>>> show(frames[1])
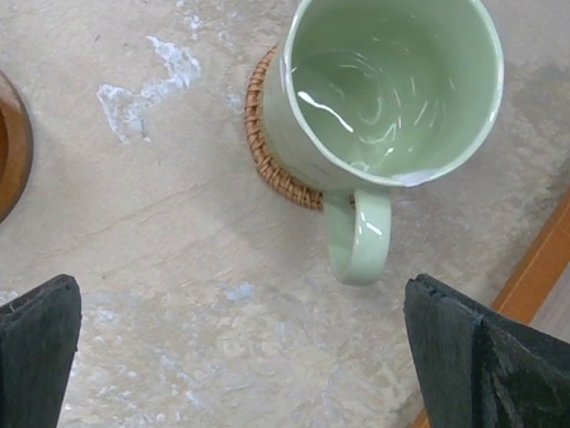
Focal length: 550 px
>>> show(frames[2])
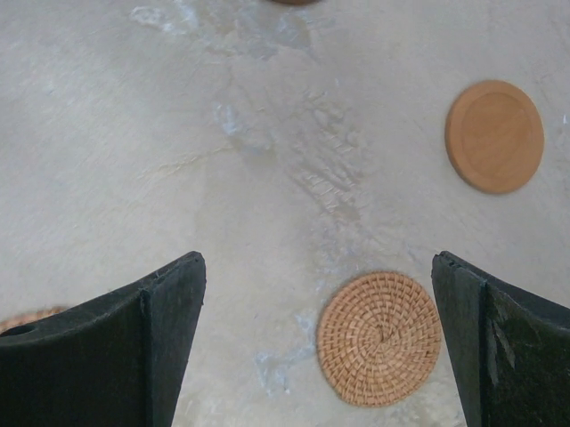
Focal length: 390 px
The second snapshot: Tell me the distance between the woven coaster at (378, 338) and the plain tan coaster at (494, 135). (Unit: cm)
Approx. 18.3 cm.
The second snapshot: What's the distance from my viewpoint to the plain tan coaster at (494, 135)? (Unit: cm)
Approx. 29.3 cm.
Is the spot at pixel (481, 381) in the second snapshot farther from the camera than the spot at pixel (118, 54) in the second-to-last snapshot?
No.
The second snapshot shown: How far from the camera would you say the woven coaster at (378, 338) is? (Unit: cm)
Approx. 27.6 cm.
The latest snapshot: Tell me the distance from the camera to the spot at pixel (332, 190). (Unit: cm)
Approx. 27.6 cm.
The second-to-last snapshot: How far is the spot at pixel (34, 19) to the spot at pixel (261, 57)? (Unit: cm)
Approx. 11.9 cm.
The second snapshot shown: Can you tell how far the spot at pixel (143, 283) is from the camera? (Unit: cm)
Approx. 11.1 cm.
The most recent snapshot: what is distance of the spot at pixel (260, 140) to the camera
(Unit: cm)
Approx. 26.8 cm.
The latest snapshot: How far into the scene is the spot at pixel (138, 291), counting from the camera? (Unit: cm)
Approx. 10.5 cm.
